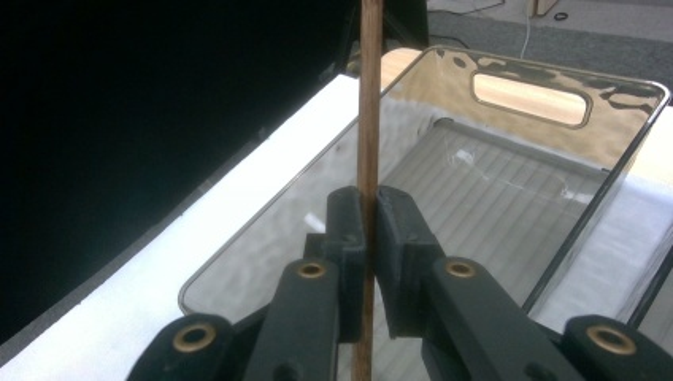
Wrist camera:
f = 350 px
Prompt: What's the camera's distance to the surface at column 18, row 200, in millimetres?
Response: 867 mm

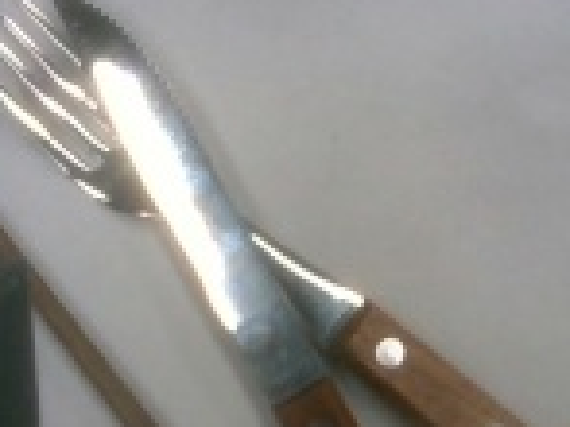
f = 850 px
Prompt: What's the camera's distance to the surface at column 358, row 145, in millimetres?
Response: 197 mm

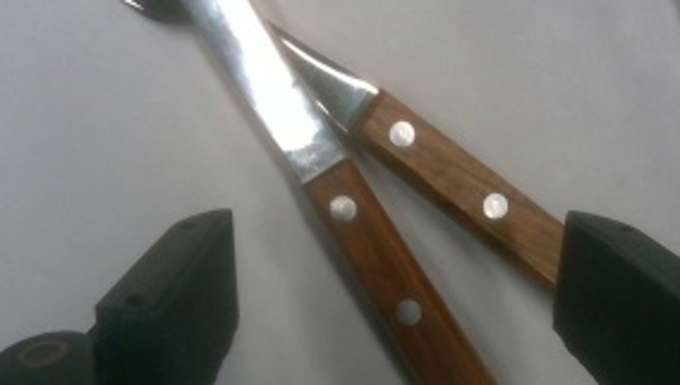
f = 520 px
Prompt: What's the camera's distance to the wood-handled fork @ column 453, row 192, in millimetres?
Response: 118 mm

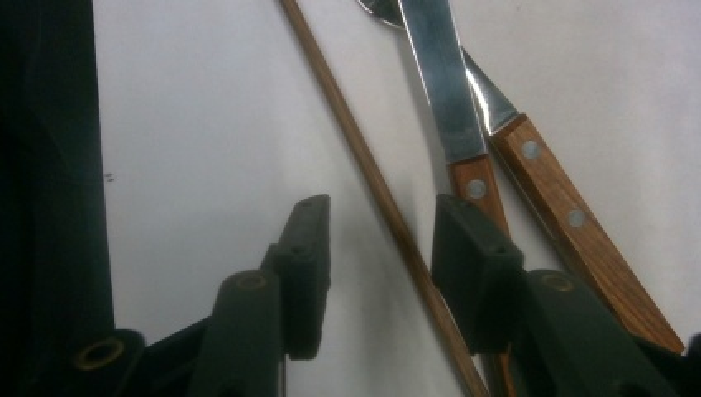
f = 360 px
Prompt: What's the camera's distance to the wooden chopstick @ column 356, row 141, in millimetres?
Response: 121 mm

